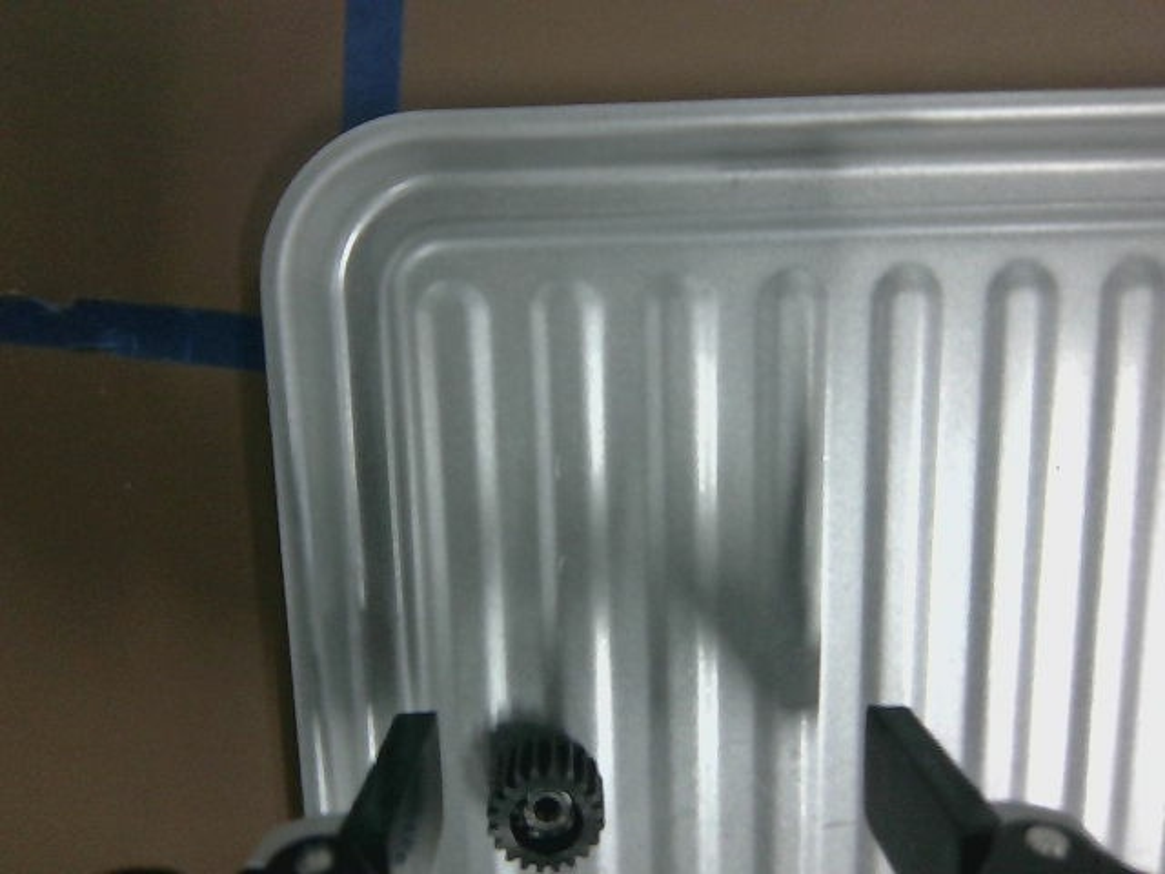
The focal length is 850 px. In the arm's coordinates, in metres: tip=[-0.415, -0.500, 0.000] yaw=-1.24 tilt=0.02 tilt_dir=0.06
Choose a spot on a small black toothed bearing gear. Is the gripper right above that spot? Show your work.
Small black toothed bearing gear: pixel (543, 811)
Spot straight below the gripper: (647, 733)
Offset right in the image: about -0.021 m
Offset up in the image: about -0.012 m
Image right, in the arm's axes = (cos(yaw), sin(yaw)) = (cos(-1.24), sin(-1.24)) = (0.325, -0.946)
Image up, in the arm's axes = (-sin(yaw), cos(yaw)) = (0.946, 0.325)
Move = offset right * image right + offset up * image up = -0.021 * (0.325, -0.946) + (-0.012) * (0.946, 0.325) = (-0.018, 0.016) m
Goal = tip + move = (-0.415, -0.500) + (-0.018, 0.016) = (-0.433, -0.484) m
Length of the move = sqrt((-0.018)^2 + 0.016^2) = 0.024 m
Lined up (within 0.02 m)? 0.024 >= 0.02, so no
